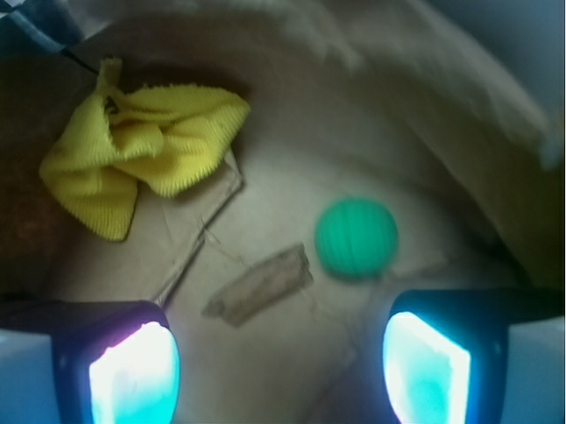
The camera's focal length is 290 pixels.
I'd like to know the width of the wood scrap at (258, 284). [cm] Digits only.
2.3
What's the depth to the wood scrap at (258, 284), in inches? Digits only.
6.4
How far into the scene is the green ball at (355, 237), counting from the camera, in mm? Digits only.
155
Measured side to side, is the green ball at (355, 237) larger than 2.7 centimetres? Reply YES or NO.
YES
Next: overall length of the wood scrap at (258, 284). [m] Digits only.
0.065
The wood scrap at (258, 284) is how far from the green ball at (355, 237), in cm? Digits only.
5.9
